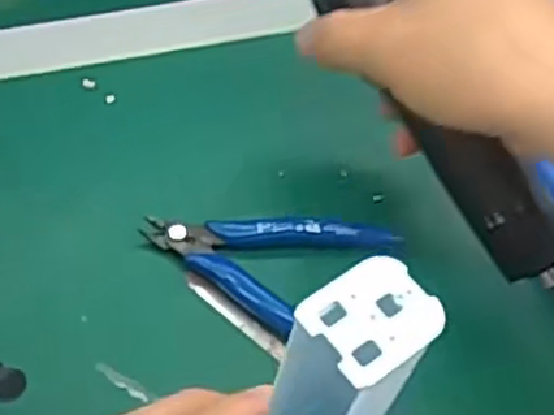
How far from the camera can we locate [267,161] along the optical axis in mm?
472

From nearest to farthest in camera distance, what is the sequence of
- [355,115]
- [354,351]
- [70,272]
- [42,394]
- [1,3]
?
[354,351]
[42,394]
[70,272]
[355,115]
[1,3]

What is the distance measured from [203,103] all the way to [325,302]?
0.899 ft

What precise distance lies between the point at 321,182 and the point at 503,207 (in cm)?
11.9

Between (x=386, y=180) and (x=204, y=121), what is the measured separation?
0.10m

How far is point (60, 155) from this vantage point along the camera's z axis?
0.45m

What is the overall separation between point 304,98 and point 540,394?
7.84 inches

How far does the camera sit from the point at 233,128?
480 millimetres

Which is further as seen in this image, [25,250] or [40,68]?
[40,68]

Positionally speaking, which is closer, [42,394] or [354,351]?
[354,351]

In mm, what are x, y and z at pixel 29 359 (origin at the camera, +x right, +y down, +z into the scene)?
(-106, 65, 382)

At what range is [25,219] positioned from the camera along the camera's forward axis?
429 mm

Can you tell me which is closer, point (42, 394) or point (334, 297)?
point (334, 297)

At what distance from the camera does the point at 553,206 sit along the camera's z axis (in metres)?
0.38

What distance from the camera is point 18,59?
49.5 cm

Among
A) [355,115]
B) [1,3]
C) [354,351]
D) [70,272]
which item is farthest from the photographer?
[1,3]

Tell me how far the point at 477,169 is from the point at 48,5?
0.31 meters

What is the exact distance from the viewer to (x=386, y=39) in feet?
1.15

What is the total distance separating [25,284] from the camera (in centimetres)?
40.7

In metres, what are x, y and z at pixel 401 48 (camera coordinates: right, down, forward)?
(0.047, -0.060, 0.346)

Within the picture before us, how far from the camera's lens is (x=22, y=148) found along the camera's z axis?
454mm

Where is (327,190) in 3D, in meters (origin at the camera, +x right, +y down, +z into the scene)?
(0.025, -0.009, 0.464)
